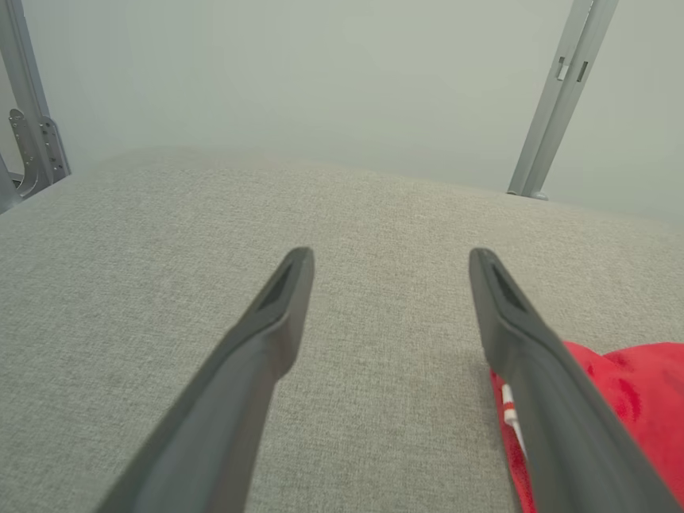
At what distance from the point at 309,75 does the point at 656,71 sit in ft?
1.916

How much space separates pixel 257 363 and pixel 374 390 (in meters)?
0.149

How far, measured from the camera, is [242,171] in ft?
1.318

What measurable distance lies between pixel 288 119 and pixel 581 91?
0.512 meters

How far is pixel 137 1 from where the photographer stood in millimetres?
608

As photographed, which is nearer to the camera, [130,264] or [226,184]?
[130,264]

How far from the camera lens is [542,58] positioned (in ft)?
1.935

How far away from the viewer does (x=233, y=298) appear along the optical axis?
258 millimetres

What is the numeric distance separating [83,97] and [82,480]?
0.744 m

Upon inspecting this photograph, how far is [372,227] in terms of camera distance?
1.100ft

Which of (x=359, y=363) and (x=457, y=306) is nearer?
(x=359, y=363)

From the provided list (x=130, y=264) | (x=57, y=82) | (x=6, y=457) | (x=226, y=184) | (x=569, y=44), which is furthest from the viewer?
(x=57, y=82)

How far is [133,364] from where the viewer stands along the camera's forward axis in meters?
0.218

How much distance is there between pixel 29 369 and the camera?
21.1cm

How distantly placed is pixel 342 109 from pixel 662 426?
62.4 cm

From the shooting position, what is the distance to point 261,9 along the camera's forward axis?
1.959 ft

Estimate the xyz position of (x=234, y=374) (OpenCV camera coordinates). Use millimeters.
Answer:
(-20, 22, 74)

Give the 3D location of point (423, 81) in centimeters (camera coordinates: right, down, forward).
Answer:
(13.7, -29.6, 63.2)

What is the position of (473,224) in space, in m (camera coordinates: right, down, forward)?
(0.125, -0.030, 0.356)

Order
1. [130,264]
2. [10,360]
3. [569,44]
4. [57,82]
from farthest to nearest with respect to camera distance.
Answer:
[57,82]
[569,44]
[130,264]
[10,360]

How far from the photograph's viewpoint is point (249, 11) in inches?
23.64

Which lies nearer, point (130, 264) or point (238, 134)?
point (130, 264)

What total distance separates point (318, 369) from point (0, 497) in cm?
14.4
